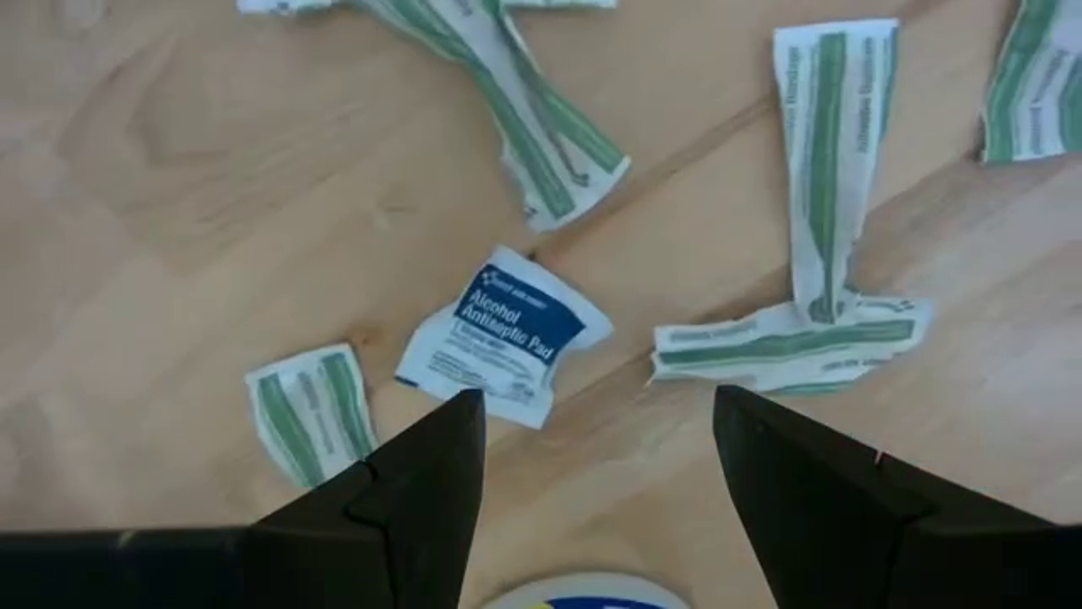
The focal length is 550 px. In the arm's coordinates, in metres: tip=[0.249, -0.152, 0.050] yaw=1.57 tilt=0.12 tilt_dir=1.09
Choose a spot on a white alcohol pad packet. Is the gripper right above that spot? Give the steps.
White alcohol pad packet: pixel (504, 335)
Going straight down, the gripper lands at: (560, 301)
Offset right in the image ≈ -0.016 m
Offset up in the image ≈ -0.010 m
Image right, in the arm's axes = (cos(yaw), sin(yaw)) = (cos(1.57), sin(1.57)) = (0.001, 1.000)
Image up, in the arm's axes = (-sin(yaw), cos(yaw)) = (-1.000, 0.001)
Move = offset right * image right + offset up * image up = -0.016 * (0.001, 1.000) + (-0.010) * (-1.000, 0.001) = (0.010, -0.016) m
New position = tip + move = (0.249, -0.152) + (0.010, -0.016) = (0.259, -0.168) m
Distance to move = sqrt(0.010^2 + (-0.016)^2) = 0.019 m
Lined up (within 0.02 m)? 0.019 < 0.02, so yes
